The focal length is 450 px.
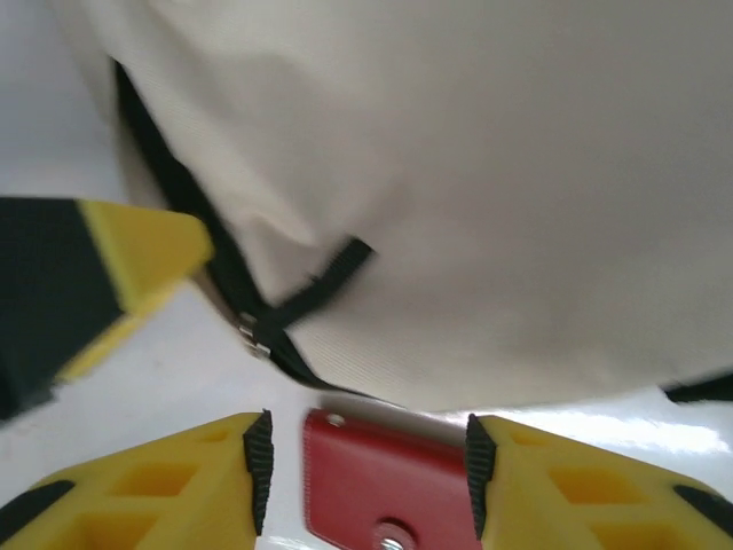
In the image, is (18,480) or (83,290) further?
(18,480)

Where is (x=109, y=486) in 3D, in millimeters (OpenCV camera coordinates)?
(-37, 30, 64)

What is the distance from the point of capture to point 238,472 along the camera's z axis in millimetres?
76

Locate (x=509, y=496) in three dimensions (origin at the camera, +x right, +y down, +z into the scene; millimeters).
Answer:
(24, 36, 73)

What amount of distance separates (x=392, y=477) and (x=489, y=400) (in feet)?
0.267

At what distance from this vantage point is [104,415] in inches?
12.07

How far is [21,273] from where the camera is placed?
119 mm

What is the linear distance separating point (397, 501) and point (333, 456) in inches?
1.44

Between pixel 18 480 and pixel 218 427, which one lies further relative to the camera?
pixel 18 480

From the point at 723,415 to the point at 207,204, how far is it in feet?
0.695

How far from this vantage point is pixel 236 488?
0.075m

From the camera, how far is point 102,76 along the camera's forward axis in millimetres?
246

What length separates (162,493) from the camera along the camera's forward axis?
0.074 meters

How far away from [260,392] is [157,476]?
178 millimetres

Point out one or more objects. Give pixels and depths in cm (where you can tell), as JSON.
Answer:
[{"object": "metal buckle", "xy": [259, 340]}, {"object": "black strap", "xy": [225, 269], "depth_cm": 18.0}]

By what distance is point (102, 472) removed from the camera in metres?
0.067

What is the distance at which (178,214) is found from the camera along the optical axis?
153 mm

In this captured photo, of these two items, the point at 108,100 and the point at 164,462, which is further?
the point at 108,100
